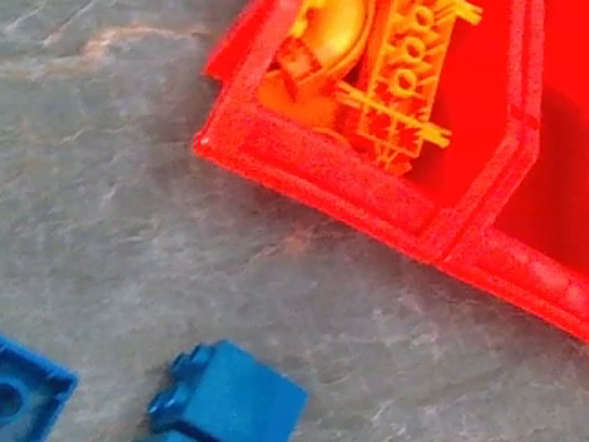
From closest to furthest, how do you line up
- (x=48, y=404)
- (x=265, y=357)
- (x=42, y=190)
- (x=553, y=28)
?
1. (x=48, y=404)
2. (x=42, y=190)
3. (x=265, y=357)
4. (x=553, y=28)

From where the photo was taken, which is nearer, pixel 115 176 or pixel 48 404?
pixel 48 404

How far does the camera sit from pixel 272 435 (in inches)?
9.78

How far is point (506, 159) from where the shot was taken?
302 millimetres

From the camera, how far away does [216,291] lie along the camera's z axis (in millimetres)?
293

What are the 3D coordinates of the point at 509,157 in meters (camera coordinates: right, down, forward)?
(0.093, -0.027, 0.302)

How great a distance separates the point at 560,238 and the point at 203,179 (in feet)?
0.730

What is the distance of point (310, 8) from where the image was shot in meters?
0.324

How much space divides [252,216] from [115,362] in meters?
0.086

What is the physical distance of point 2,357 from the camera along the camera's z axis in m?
0.230

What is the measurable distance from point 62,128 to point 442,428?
0.208 m

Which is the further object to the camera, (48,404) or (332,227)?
(332,227)

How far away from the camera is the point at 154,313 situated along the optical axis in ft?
0.907

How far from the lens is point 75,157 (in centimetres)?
28.3

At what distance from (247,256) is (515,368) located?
0.161 meters

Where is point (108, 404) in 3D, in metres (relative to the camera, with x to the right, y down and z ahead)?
(-0.064, 0.064, 0.256)

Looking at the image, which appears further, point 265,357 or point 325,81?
point 325,81

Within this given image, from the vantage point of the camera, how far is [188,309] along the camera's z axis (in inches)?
11.19

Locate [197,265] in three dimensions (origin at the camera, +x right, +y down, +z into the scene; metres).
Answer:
(-0.038, 0.018, 0.293)

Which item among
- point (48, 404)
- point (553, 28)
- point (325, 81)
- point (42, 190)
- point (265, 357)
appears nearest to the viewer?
point (48, 404)

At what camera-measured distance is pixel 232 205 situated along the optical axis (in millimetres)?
311

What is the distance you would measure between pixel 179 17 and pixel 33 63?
7.1 centimetres

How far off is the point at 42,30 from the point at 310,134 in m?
0.110
